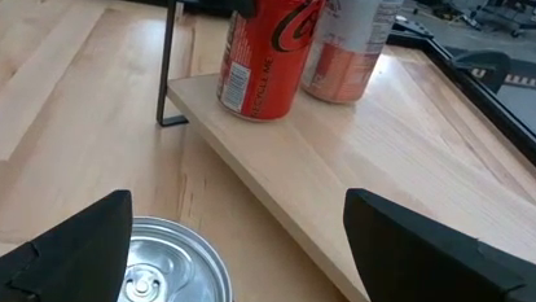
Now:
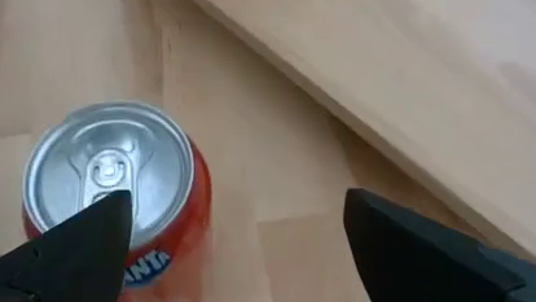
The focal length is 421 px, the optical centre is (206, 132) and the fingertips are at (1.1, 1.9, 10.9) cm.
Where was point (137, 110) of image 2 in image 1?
[179, 234]
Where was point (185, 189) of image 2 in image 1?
out of view
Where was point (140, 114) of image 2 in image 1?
[181, 239]
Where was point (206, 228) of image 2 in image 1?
out of view
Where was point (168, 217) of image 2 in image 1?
out of view
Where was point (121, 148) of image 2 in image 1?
[158, 267]
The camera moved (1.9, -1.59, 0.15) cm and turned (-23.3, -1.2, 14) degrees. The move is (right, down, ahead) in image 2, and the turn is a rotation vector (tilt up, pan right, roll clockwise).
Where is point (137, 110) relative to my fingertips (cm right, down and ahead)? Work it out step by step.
Match in image 1: (179, 234)
Lens distortion: small
Without the rotation = (179, 234) rotated by (23.3, 1.2, -14) degrees = (192, 64)
Shift in x = 192 − 137 = 55 px
Pixels from centre = 192 − 206 = -14 px
Depth = (focal length × move right − pixels from centre × move ahead) ÷ shift = (421 × 1.9 − (-14) × 0.15) ÷ 55 = (799.9 − (-2.1)) ÷ 55 = 802 ÷ 55 = 14.6 cm
Right of the camera = (x − centre x) × depth ÷ focal length = (137 − 206) × 14.6 ÷ 421 = -2.4 cm
Down from the camera = (y − centre y) × depth ÷ focal length = (110 − 132) × 14.6 ÷ 421 = -0.8 cm
From the fingertips = (right, down, depth) − fingertips = (-2.4, -0.8, 14.6) − (1.1, 1.9, 10.9) = (-3.5, -2.7, 3.7) cm
Is that point where the fingertips would close? no
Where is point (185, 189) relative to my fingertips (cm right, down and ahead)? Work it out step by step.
Match in image 1: out of view, so can't triangulate
Depth by eye ≈ 13.1 cm
Right of the camera = (x − centre x) × depth ÷ focal length = (185 − 206) × 13.1 ÷ 421 = -0.7 cm
Down from the camera = (y − centre y) × depth ÷ focal length = (189 − 132) × 13.1 ÷ 421 = 1.8 cm
From the fingertips = (right, down, depth) − fingertips = (-0.7, 1.8, 13.1) − (1.1, 1.9, 10.9) = (-1.8, -0.1, 2.2) cm
Is that point where the fingertips would close? no
